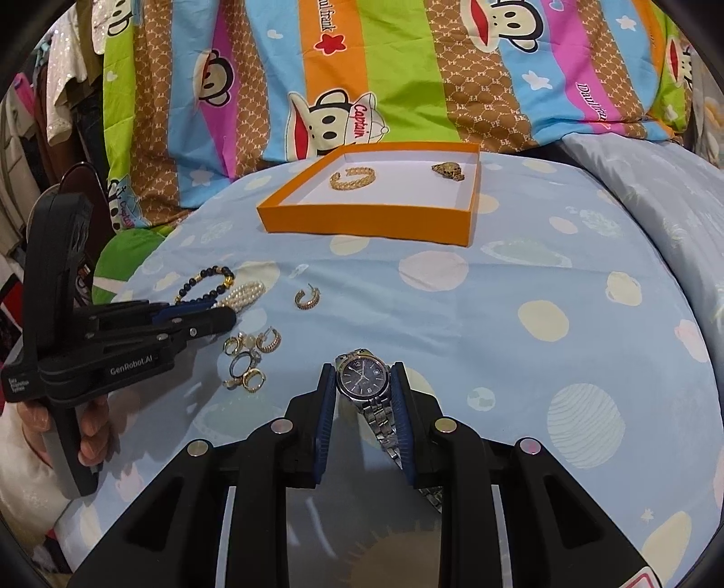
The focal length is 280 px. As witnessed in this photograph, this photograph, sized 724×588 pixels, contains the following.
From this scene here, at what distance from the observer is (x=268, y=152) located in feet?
1.735

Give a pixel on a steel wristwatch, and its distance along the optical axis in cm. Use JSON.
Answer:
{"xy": [362, 380], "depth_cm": 12.1}

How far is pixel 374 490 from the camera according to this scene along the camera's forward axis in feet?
0.347

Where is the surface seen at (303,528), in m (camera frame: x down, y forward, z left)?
(0.103, 0.096, 0.027)

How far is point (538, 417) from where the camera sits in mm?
110

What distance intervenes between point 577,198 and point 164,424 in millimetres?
441

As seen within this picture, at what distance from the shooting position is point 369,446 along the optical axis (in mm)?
122

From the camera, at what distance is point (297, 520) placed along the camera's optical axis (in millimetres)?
100

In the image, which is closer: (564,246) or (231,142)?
(564,246)

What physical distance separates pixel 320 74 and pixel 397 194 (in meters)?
0.405

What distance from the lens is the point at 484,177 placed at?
29.0 cm

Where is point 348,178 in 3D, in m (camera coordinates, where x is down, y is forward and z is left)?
(-0.168, 0.348, 0.021)

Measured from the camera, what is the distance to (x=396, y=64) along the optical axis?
0.403 meters

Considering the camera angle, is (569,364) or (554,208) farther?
(554,208)

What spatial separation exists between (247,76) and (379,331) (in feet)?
2.463

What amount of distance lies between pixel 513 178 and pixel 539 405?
0.279 metres

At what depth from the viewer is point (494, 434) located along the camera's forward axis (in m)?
0.111

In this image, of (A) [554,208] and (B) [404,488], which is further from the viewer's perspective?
(A) [554,208]
